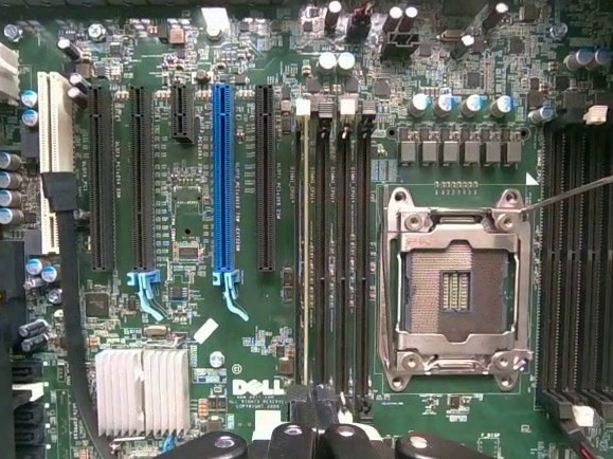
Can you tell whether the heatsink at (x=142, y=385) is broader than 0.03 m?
yes
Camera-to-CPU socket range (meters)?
approximately 0.208 m
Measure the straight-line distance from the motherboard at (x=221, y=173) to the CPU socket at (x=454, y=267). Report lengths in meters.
approximately 0.124 m
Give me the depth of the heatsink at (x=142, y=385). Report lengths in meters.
approximately 0.207 m
